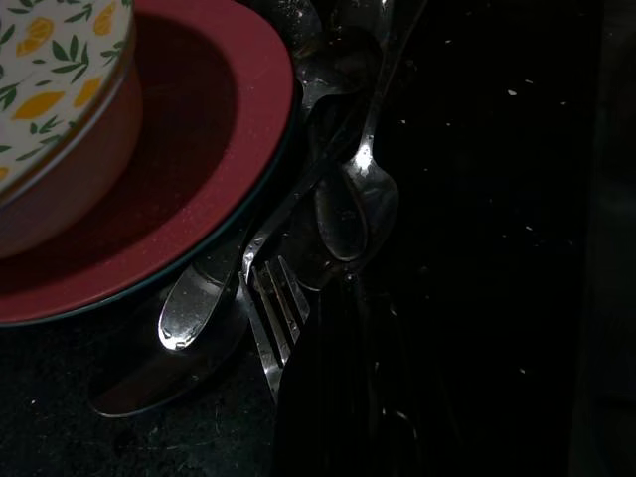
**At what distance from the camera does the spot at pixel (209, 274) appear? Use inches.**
5.8 in

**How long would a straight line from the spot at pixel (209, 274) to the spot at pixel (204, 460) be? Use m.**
0.061 m

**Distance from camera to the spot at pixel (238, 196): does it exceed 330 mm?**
no

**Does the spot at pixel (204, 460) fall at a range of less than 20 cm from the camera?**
yes

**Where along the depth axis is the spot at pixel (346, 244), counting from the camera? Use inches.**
5.7 in

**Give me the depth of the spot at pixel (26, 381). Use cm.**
14.9 cm

